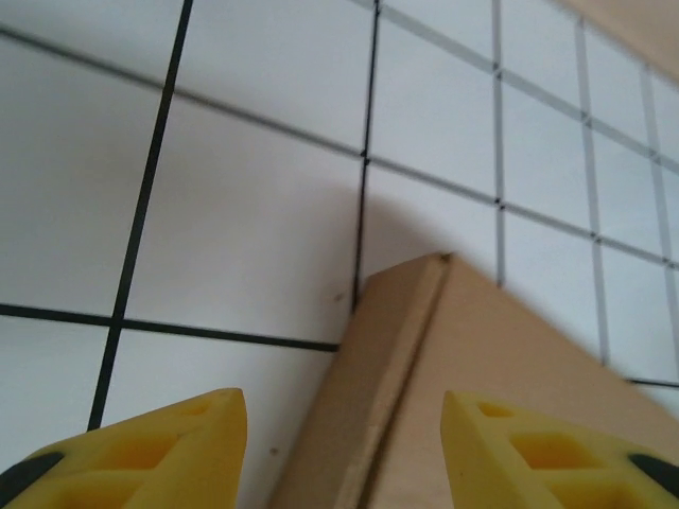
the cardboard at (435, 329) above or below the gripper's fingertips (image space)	Above
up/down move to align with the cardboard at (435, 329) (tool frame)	Down 22 mm
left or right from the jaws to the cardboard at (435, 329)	Right
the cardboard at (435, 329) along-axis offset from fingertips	60 mm
